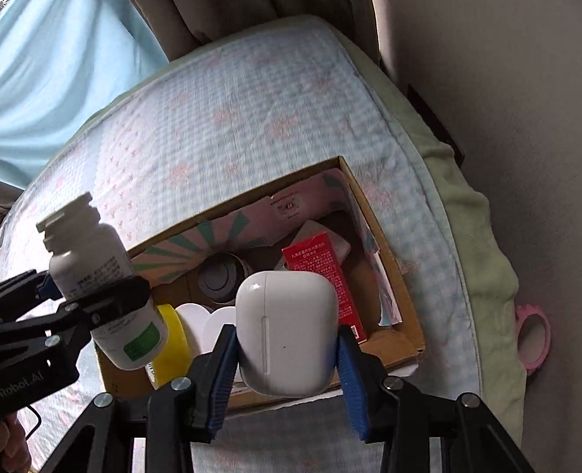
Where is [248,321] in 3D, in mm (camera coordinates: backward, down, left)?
(-101, 34, 17)

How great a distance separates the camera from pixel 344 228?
0.29 metres

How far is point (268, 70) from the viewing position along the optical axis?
424 millimetres

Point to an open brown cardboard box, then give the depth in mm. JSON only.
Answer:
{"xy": [407, 315], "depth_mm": 170}

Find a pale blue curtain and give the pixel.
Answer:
[53, 76]

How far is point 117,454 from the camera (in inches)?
1.64

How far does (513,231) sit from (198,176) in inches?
21.35

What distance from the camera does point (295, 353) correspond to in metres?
0.10

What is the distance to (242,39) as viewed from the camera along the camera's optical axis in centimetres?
48.0

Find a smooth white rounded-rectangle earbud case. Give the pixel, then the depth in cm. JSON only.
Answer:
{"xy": [285, 332], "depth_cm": 10.0}

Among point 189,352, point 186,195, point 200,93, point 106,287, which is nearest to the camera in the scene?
point 106,287

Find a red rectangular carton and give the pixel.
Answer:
(322, 272)

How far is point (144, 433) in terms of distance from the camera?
2.17 inches

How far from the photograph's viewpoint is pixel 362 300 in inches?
10.39

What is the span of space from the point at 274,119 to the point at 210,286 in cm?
26.3

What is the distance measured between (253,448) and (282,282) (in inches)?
10.28

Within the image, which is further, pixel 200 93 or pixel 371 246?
pixel 200 93

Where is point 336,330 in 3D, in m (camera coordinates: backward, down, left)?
(-0.105, 0.038, -0.019)

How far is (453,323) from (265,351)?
0.744 feet

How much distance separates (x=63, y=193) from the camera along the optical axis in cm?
50.5

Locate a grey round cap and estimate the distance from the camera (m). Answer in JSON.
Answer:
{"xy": [217, 278], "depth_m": 0.268}

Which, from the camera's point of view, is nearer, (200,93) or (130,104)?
(200,93)
